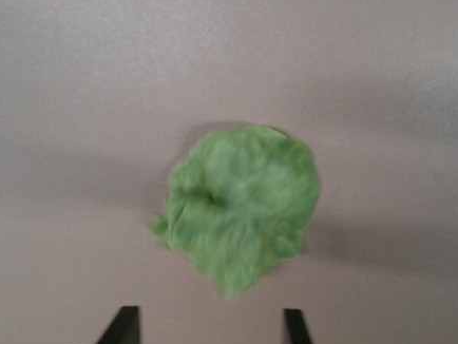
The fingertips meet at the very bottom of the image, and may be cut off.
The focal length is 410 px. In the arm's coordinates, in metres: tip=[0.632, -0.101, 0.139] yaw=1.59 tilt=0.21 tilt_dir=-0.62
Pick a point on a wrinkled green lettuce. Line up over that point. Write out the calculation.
Wrinkled green lettuce: at (244, 194)
Where the gripper would land: (245, 225)
Offset right in the picture ≈ 0.000 m
Offset up in the picture ≈ 0.023 m
Picture right, in the arm's axes = (cos(yaw), sin(yaw)) = (cos(1.59), sin(1.59)) = (-0.019, 1.000)
Picture up, in the arm's axes = (-sin(yaw), cos(yaw)) = (-1.000, -0.019)
Move = offset right × picture right + offset up × picture up = 0.000 × (-0.019, 1.000) + 0.023 × (-1.000, -0.019) = (-0.023, 0.000) m
New position = tip + move = (0.632, -0.101) + (-0.023, 0.000) = (0.609, -0.101) m
Distance to move = √((-0.023)² + 0.000²) = 0.023 m
Already lined up (within 0.02 m)? 0.023 ≥ 0.02, so no
